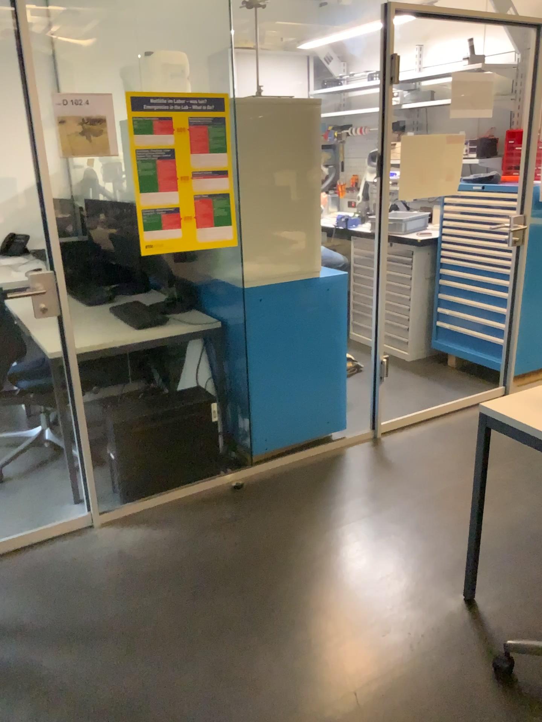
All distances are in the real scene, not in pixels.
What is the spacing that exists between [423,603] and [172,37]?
221 centimetres

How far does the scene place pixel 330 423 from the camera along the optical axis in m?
3.18

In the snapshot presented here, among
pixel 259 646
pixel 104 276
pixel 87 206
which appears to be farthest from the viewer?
pixel 104 276

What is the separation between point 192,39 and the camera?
226cm

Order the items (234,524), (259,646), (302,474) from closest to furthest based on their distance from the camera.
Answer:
(259,646) → (234,524) → (302,474)

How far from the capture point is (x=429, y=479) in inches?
112

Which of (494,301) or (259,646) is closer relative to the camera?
(259,646)

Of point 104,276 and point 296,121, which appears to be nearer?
point 296,121

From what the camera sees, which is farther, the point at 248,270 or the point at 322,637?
the point at 248,270

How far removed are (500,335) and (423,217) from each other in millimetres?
1016

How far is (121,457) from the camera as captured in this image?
268 cm

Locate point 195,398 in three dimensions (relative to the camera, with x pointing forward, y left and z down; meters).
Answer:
(2.79, 0.35, 0.21)

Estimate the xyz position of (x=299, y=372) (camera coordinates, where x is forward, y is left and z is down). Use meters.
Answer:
(3.00, -0.15, 0.10)

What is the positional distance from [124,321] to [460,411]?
6.44 ft

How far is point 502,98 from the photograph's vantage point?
4.13m

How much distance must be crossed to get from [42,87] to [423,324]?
3.07 meters

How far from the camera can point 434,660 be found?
1841 mm

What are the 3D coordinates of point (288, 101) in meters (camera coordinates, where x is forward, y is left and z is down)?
(2.57, -0.08, -1.07)

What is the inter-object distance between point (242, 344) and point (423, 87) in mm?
2711

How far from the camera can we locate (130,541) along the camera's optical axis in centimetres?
246

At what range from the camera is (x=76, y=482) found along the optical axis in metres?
2.80

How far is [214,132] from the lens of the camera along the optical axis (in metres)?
2.43

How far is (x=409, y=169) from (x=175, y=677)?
2.43m
